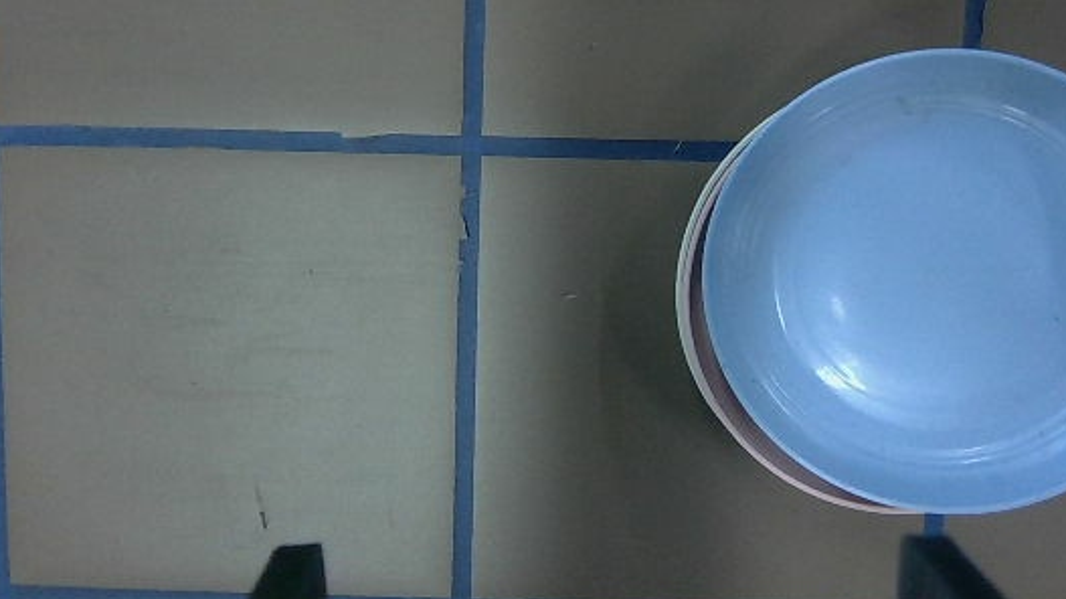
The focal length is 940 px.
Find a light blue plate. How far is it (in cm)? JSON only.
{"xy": [939, 255], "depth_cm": 44.0}
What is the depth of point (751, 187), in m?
0.418
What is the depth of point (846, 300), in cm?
44.2
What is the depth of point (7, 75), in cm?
46.6
